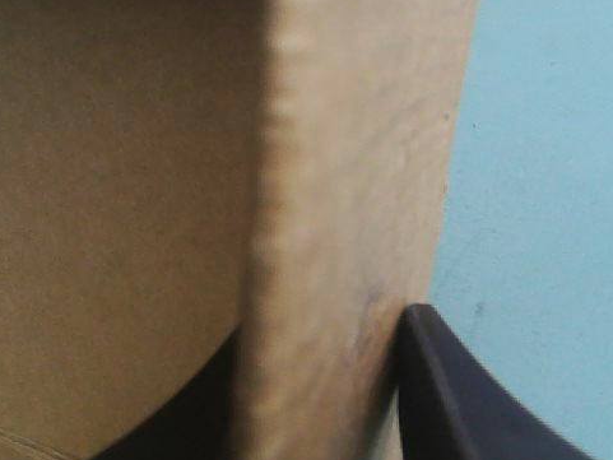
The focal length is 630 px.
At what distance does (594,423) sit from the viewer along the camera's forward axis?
415mm

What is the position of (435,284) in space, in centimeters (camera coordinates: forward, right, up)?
(45.3, 9.3, -3.9)

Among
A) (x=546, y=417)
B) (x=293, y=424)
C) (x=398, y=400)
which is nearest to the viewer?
(x=293, y=424)

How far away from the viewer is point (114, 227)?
16.2 centimetres

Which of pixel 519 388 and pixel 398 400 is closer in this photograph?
pixel 398 400

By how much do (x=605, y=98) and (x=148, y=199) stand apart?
1.475ft

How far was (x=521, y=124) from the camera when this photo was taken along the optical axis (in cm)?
49.2

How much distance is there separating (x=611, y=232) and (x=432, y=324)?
0.40m

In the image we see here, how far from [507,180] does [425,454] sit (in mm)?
409

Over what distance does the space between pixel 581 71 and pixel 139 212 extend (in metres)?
0.46

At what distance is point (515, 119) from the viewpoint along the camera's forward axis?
1.620ft

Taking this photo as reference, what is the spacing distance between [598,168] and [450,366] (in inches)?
17.17

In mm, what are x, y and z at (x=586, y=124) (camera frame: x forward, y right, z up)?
(488, 223, 84)

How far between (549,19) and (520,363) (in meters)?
0.29

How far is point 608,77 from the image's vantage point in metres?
0.50

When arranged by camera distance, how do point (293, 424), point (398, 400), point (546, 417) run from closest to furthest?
point (293, 424)
point (398, 400)
point (546, 417)

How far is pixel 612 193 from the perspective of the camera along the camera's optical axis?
0.47 m

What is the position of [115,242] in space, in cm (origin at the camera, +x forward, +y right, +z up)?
(16.3, -4.8, -0.3)

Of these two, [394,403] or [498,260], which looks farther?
[498,260]

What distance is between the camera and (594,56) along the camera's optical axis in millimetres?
509

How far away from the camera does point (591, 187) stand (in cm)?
47.0

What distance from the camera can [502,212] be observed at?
46.8 cm

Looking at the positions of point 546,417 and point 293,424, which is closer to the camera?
point 293,424
